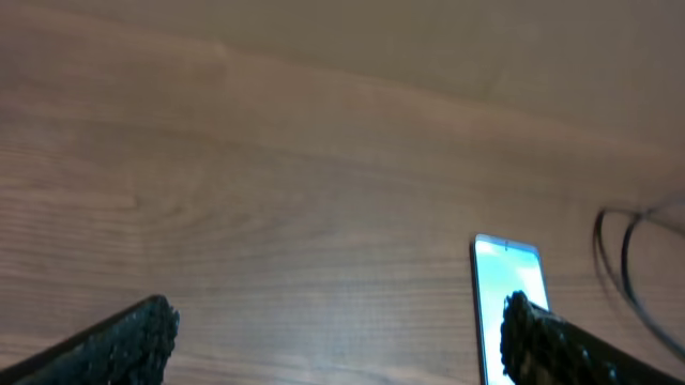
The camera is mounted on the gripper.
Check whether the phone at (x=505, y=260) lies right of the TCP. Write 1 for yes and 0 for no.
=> 1
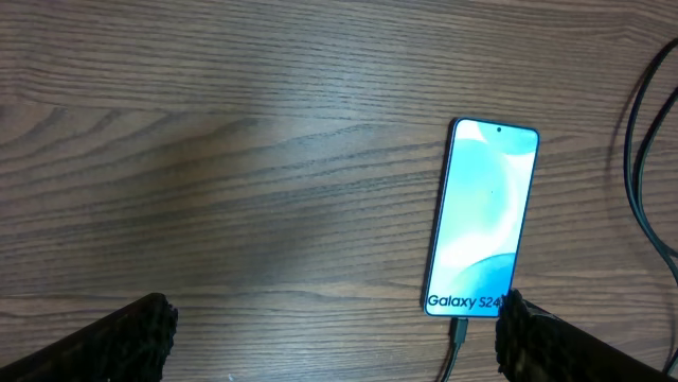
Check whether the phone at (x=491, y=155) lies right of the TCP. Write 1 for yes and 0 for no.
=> 1
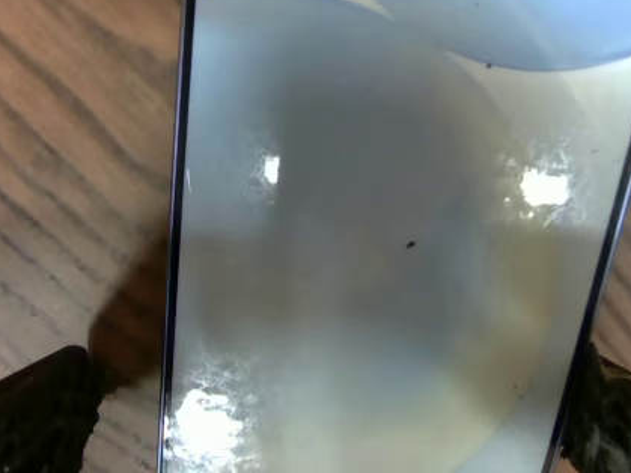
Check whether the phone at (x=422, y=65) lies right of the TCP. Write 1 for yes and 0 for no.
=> 1
